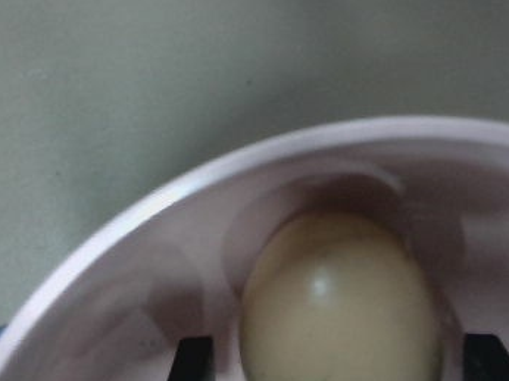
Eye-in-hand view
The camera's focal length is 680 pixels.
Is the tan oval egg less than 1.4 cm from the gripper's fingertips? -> No.
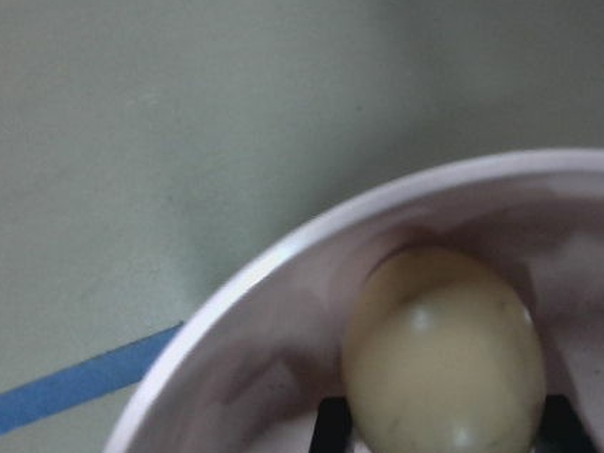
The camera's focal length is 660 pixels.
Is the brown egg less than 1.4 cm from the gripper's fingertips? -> No.
